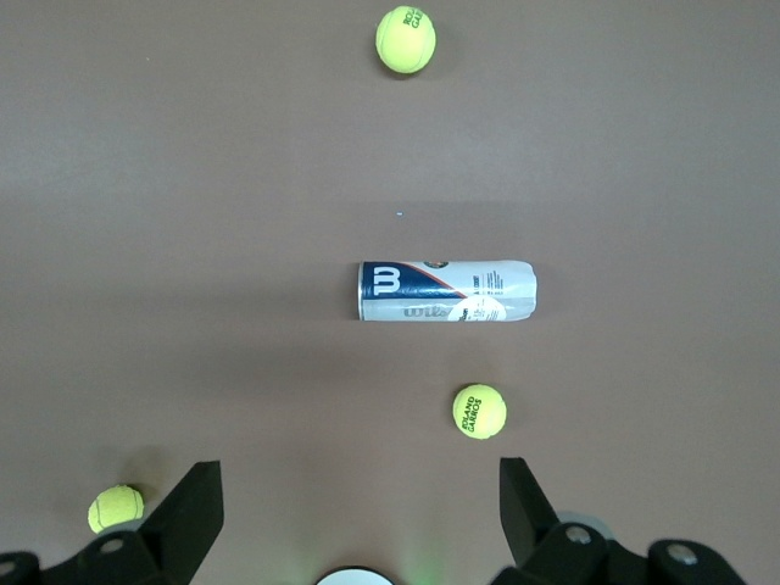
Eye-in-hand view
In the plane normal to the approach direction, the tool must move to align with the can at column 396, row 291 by 2 cm to the right and 2 cm up.
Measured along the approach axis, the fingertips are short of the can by 39 cm.
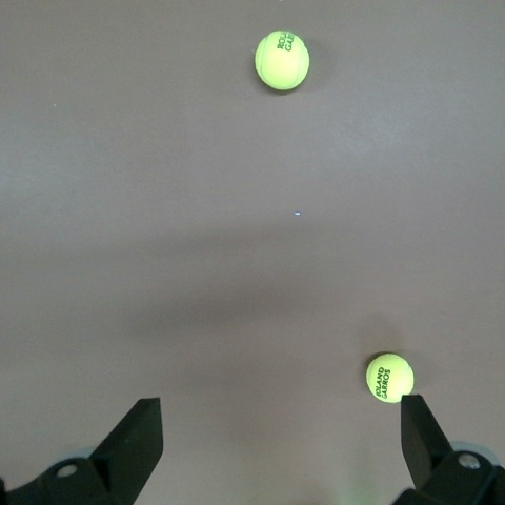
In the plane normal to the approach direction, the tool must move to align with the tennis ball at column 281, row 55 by 2 cm to the left and 26 cm up.
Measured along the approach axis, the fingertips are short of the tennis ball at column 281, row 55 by 36 cm.
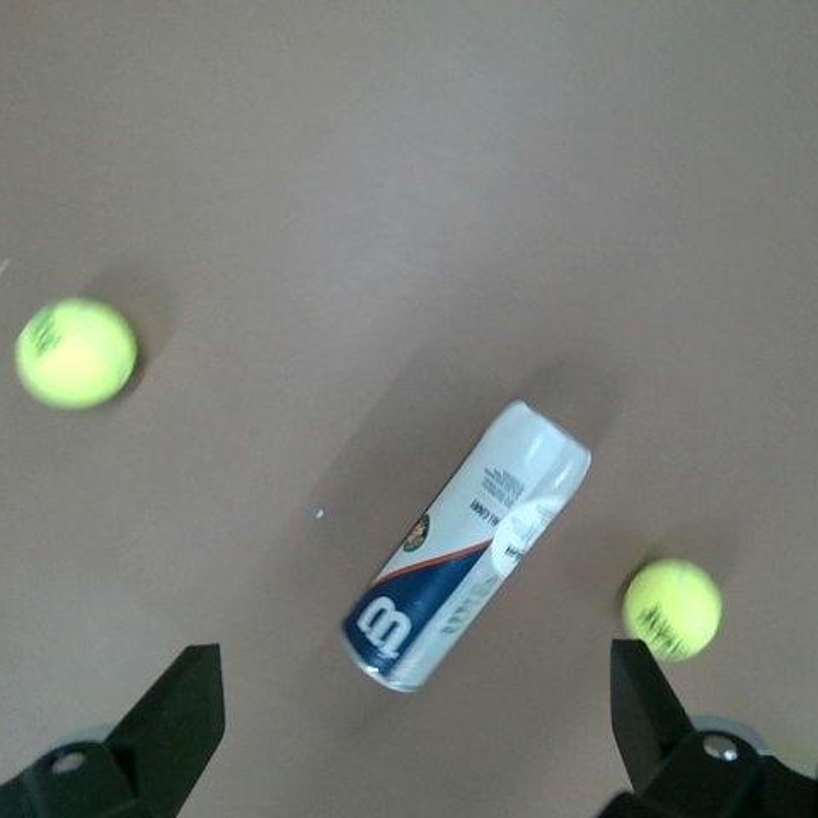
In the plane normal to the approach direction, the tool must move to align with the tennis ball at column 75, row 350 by 23 cm to the left and 7 cm up.
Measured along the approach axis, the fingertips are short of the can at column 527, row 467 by 28 cm.
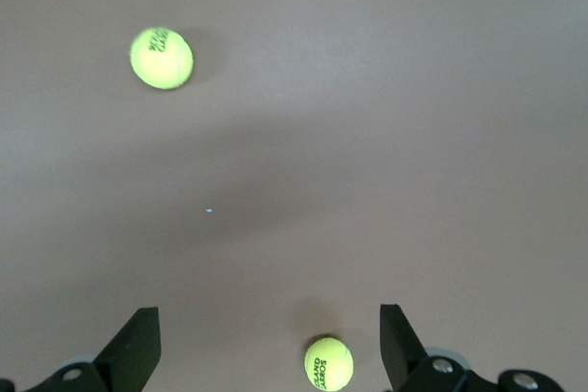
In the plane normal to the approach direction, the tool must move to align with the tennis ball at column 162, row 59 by 13 cm to the left and 16 cm up.
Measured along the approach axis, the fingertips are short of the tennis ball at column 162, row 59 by 27 cm.
